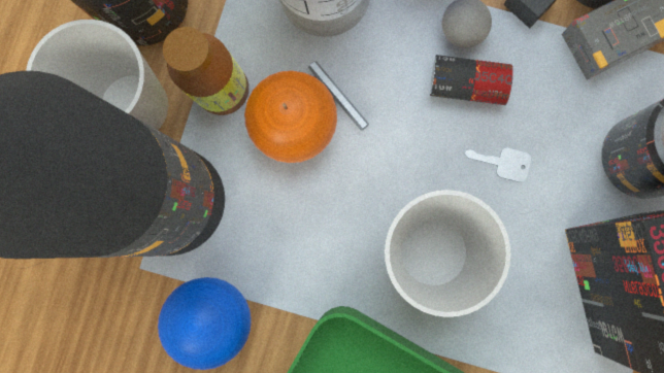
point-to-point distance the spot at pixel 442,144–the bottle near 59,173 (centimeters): 32.5
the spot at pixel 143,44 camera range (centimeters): 56.0
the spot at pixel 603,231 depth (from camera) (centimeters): 44.3
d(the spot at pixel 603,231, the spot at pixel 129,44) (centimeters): 34.9
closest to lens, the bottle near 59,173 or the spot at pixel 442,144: bottle near 59,173
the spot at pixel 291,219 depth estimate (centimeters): 54.5
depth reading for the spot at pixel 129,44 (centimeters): 47.7
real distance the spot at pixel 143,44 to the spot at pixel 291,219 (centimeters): 18.8
